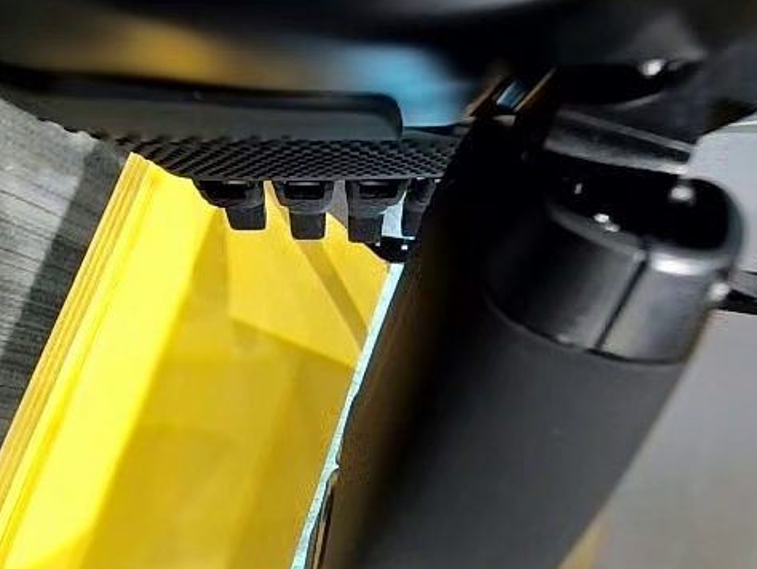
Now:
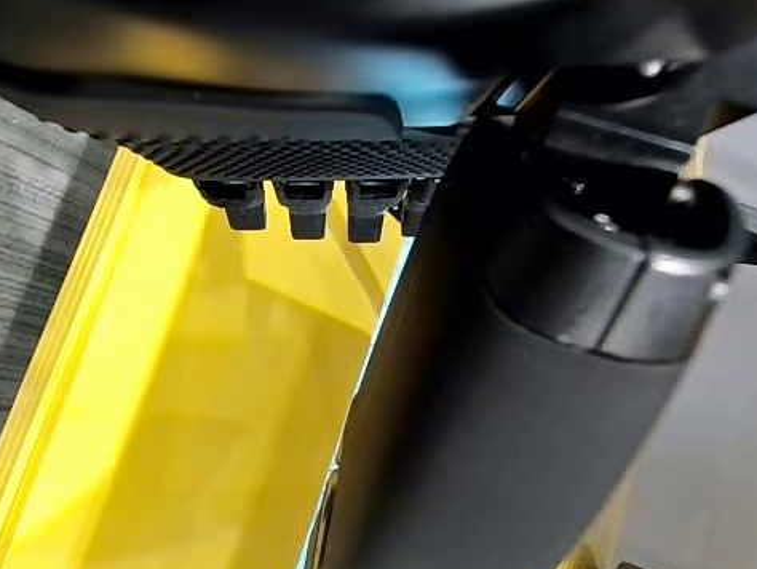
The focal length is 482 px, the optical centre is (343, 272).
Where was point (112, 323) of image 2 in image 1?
[99, 366]
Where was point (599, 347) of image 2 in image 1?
on the gripper
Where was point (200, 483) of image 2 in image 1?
[183, 520]
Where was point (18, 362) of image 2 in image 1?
[5, 399]
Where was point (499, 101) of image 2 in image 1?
on the gripper
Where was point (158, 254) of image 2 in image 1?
[146, 298]
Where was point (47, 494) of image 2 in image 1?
[32, 535]
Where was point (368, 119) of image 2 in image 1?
on the gripper
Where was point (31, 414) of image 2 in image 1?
[18, 457]
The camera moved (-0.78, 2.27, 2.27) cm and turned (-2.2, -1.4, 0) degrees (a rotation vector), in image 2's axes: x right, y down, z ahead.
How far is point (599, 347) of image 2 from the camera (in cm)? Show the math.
In image 1: it moves with the camera, so can't triangulate
Estimated depth ~ 5.5 cm
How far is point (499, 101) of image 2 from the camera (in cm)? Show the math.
In image 1: it moves with the camera, so can't triangulate
Estimated depth ~ 6.1 cm
